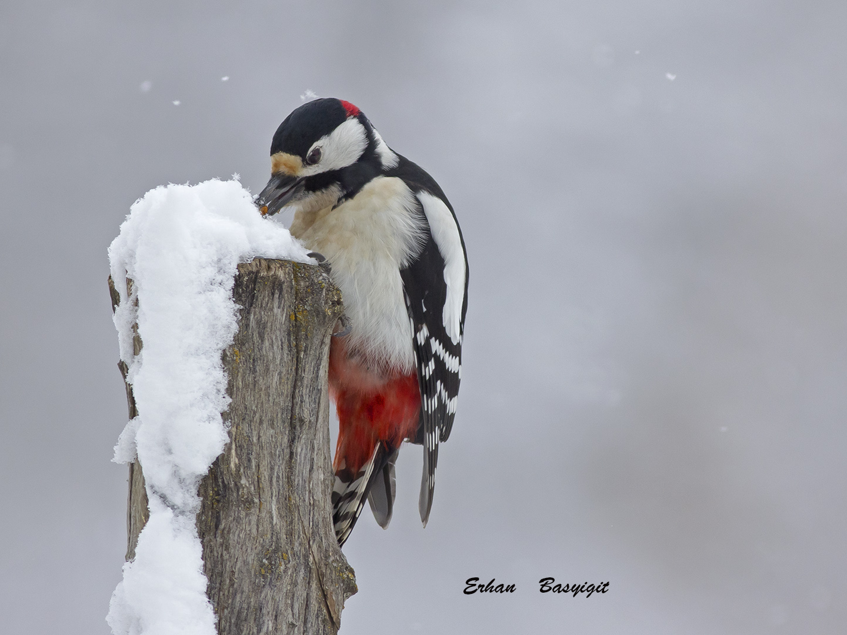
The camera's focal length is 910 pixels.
**Report the depth value at the wooden post located at (272, 462). Give it in cm. Number only.**
34.5

**What's the as-the-crow-flies distance from the woodpecker located at (380, 295) to the wooden post located at (272, 462)? Give it in cm. Number only.**
11.4

**Determine the distance from the surface at (252, 311) to the surface at (299, 425). Give it in cm. Number only.**
4.8

